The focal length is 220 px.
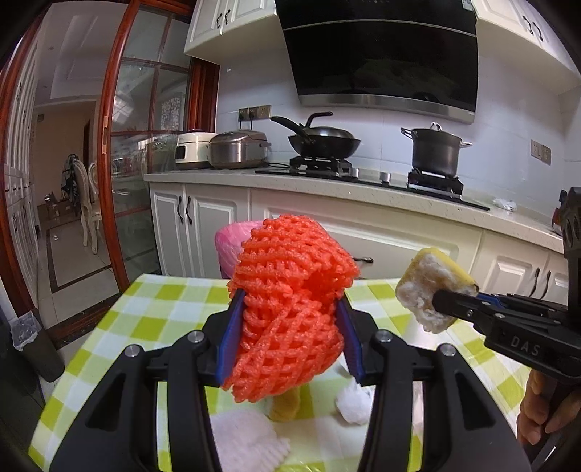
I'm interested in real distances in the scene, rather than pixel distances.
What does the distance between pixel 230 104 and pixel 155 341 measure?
5.088 feet

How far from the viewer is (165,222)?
1.084 meters

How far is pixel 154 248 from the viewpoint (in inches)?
54.72

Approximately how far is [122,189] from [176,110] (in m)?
0.673

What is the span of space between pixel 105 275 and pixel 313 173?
1.876 m

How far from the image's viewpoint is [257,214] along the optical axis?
30.37 inches

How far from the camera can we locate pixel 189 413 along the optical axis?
4.1cm

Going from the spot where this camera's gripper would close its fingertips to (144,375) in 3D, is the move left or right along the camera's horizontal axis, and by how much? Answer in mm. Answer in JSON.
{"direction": "left", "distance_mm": 50}

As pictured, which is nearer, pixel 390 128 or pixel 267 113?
pixel 390 128

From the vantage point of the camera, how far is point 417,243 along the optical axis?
21.45 inches

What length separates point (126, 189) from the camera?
109.5 cm

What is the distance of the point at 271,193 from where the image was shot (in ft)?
2.336

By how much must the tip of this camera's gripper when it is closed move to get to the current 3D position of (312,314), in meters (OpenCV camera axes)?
(0.010, -0.001, -0.034)

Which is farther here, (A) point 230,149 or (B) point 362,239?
(A) point 230,149

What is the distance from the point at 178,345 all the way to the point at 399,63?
3.681ft

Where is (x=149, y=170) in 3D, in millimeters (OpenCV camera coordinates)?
(-924, -457, 1225)

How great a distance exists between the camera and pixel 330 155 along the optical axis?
80.9cm

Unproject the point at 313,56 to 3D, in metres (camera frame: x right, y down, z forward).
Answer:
(0.112, -0.866, 0.794)

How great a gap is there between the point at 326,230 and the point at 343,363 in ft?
1.430

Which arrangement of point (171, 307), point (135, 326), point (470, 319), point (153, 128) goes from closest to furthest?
point (470, 319)
point (135, 326)
point (171, 307)
point (153, 128)

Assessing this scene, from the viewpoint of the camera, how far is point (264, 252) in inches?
4.55

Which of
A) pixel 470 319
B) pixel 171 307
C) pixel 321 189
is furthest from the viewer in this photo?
pixel 321 189

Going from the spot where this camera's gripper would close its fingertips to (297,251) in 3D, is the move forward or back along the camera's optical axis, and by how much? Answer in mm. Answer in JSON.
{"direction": "back", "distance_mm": 22}

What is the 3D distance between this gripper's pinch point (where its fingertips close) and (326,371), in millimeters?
200

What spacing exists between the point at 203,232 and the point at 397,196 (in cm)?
78.4

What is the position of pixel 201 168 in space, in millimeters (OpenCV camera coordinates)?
(-509, -409, 1185)
